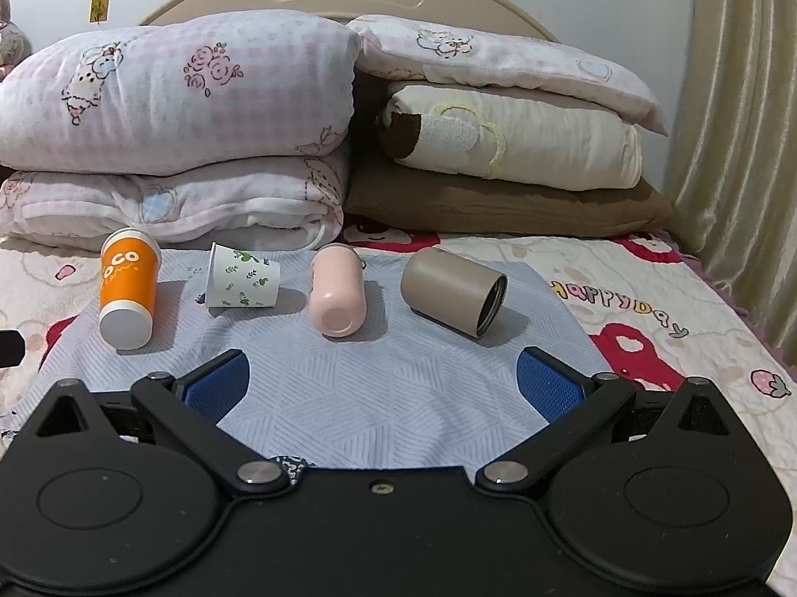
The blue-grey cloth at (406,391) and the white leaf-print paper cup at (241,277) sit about 204 mm from each other.
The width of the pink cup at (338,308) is 52 mm.
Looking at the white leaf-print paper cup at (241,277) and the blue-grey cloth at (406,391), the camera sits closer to the blue-grey cloth.
